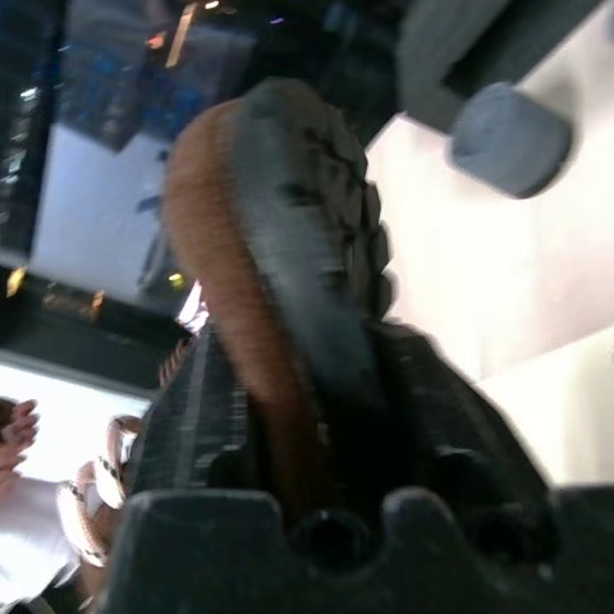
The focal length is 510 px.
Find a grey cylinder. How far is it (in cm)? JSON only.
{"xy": [511, 141], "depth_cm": 29.5}
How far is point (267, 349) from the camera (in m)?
0.068
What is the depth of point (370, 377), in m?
0.069
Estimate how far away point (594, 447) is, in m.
0.229
